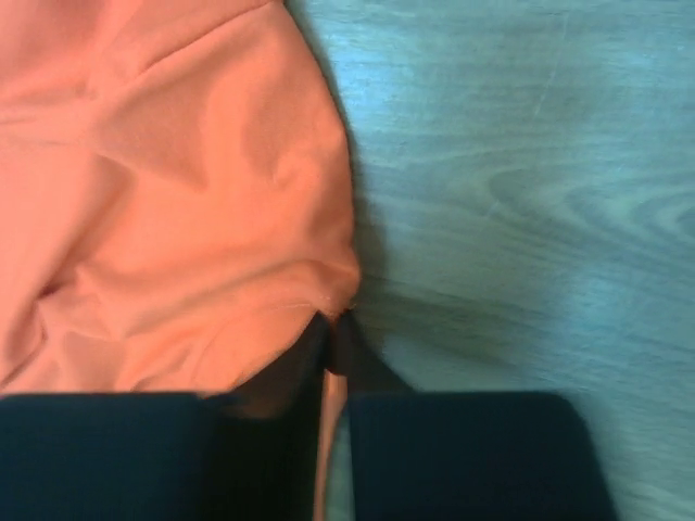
What's the z-distance of the surface at [371, 206] from the camera? Answer: The depth is 14.8 centimeters.
Estimate the distance between the camera and the surface at [283, 456]. Answer: Roughly 5.0 centimeters from the viewpoint.
Give the depth of the surface at [509, 143] relative to the camera. Answer: About 12.6 centimeters.
Depth to the surface at [363, 173], please. Answer: The camera is 14.6 centimeters from the surface at [363, 173].
What is the true 3D distance from the surface at [230, 99] to the surface at [25, 40]? Answer: Roughly 8.9 centimeters.
How much distance separates the camera from the surface at [230, 99]? Answer: Around 14.6 centimeters.
Tell me the distance from the viewpoint to the surface at [128, 331]. Answer: It's 18.6 centimeters away.
Please tell me the depth of the surface at [25, 40] as seen from the camera. Answer: Around 16.2 centimeters.
